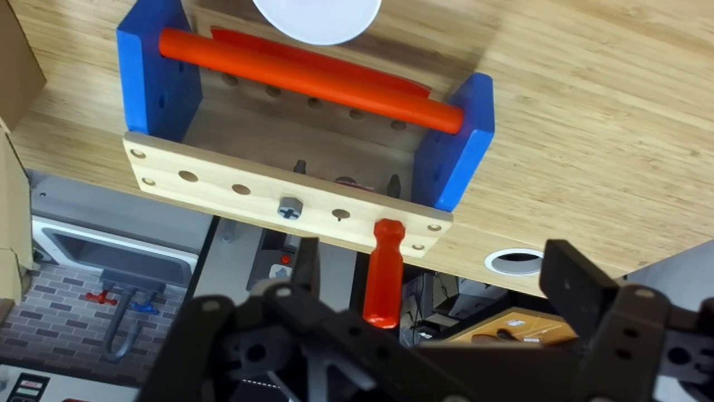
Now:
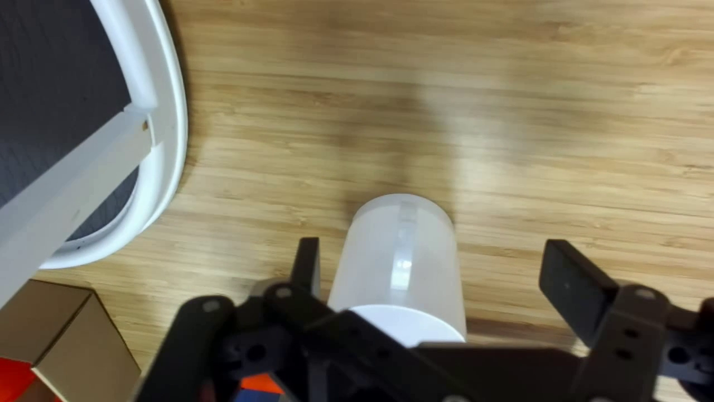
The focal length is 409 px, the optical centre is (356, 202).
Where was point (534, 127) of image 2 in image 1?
out of view
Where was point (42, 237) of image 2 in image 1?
out of view
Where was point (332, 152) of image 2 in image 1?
out of view
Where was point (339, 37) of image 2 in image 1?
out of view
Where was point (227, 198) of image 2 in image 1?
out of view
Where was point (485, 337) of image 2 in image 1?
[399, 71]
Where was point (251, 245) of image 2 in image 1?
out of view
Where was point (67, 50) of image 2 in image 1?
out of view
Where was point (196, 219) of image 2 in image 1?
out of view
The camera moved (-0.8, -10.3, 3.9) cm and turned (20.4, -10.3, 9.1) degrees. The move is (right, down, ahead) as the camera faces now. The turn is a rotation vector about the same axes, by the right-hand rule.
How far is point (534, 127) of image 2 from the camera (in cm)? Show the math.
In image 1: out of view, so can't triangulate
Estimated depth ≈ 21.1 cm
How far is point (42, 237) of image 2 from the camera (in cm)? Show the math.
In image 1: out of view, so can't triangulate
Estimated depth ≈ 14.0 cm
